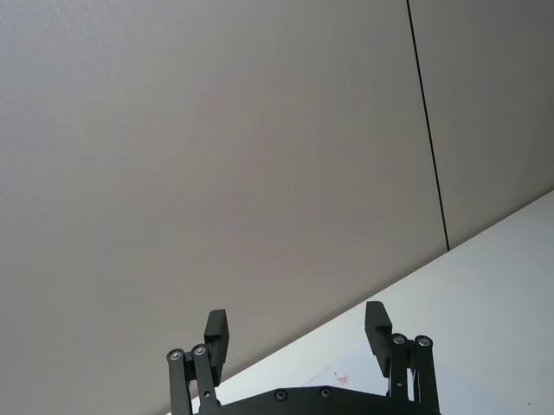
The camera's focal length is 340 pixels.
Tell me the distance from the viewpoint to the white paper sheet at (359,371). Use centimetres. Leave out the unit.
32.8

